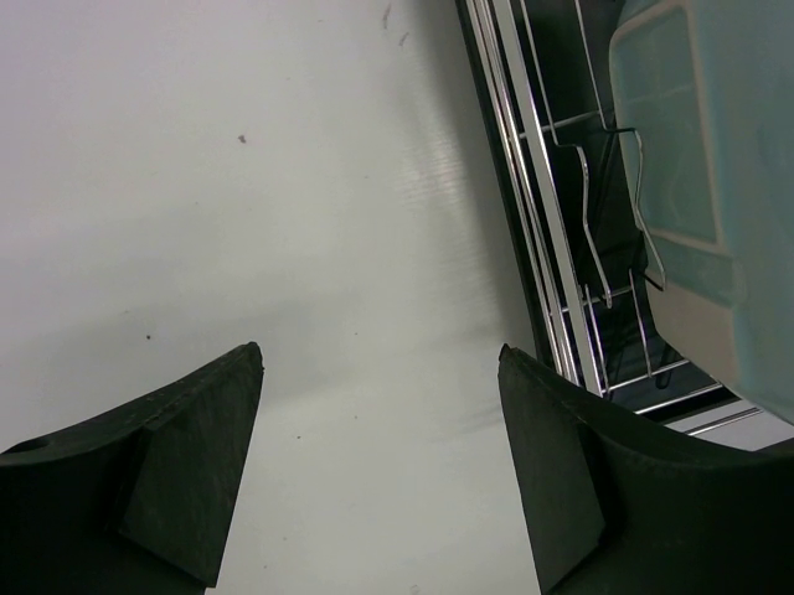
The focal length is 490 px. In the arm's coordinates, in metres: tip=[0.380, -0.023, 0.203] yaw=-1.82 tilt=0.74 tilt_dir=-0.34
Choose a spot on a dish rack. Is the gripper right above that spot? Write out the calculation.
Dish rack: pixel (539, 52)
Going straight down, the gripper lands at: (369, 287)
Error right in the picture ≈ 0.096 m
Error up in the picture ≈ 0.138 m
Picture right, in the arm's axes = (cos(yaw), sin(yaw)) = (cos(-1.82), sin(-1.82)) = (-0.247, -0.969)
Picture up, in the arm's axes = (-sin(yaw), cos(yaw)) = (0.969, -0.247)
Move = error right × picture right + error up × picture up = 0.096 × (-0.247, -0.969) + 0.138 × (0.969, -0.247) = (0.110, -0.127) m
Goal = tip + move = (0.380, -0.023) + (0.110, -0.127) = (0.490, -0.150) m
Length of the move = √(0.110² + (-0.127)²) = 0.168 m
Lined up (within 0.02 m)? 0.168 ≥ 0.02, so no
